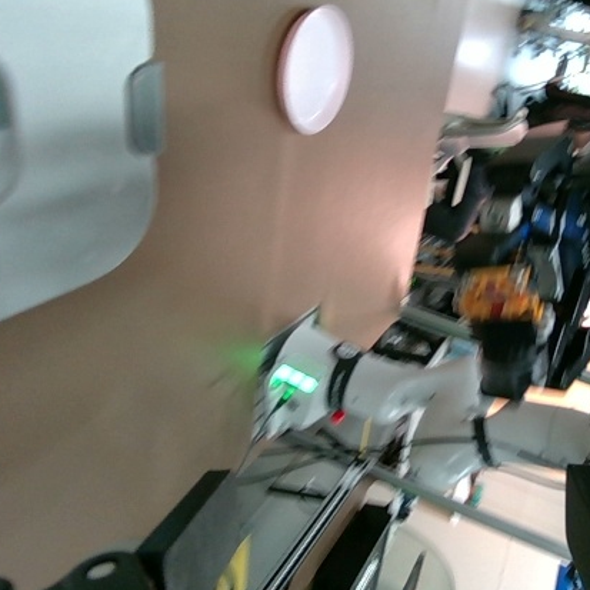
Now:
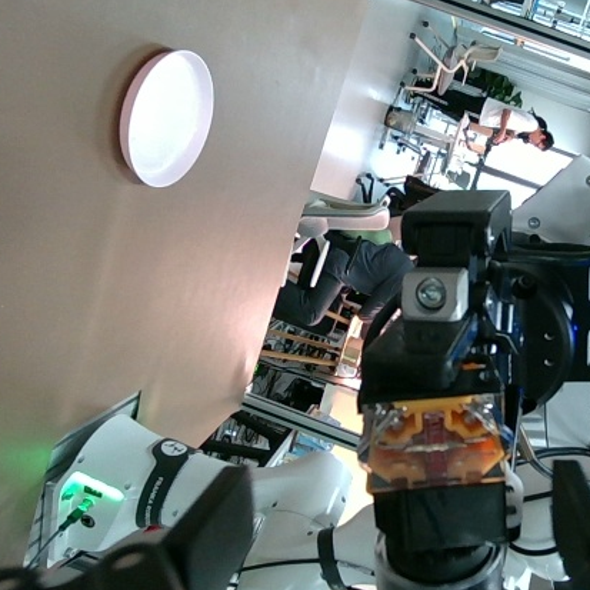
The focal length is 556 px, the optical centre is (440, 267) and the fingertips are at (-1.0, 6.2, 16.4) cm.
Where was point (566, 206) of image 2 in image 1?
out of view
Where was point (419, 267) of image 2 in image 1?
[494, 195]
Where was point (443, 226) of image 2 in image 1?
[508, 168]
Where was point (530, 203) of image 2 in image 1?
out of view
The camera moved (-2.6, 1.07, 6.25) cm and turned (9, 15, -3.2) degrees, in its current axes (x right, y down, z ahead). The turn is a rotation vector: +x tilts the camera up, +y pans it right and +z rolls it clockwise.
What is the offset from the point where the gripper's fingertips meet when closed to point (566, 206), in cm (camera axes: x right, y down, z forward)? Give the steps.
Match in image 1: out of view, so can't triangulate
Estimated depth ≈ 27.2 cm
Right of the camera = (x − centre x) × depth ÷ focal length = (566 − 440) × 27.2 ÷ 556 = 6.2 cm
Down from the camera = (y − centre y) × depth ÷ focal length = (206 − 267) × 27.2 ÷ 556 = -3.0 cm
Offset = (right, down, depth) − fingertips = (6.2, -3.0, 27.2) − (-1.0, 6.2, 16.4) = (7.2, -9.2, 10.8) cm
Would closing now pinch that exact spot? no
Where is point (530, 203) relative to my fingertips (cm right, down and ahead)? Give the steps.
Match in image 1: out of view, so can't triangulate
Estimated depth ≈ 27.6 cm
Right of the camera = (x − centre x) × depth ÷ focal length = (530 − 440) × 27.6 ÷ 556 = 4.5 cm
Down from the camera = (y − centre y) × depth ÷ focal length = (203 − 267) × 27.6 ÷ 556 = -3.2 cm
Offset = (right, down, depth) − fingertips = (4.5, -3.2, 27.6) − (-1.0, 6.2, 16.4) = (5.5, -9.4, 11.2) cm
Would closing now pinch that exact spot? no
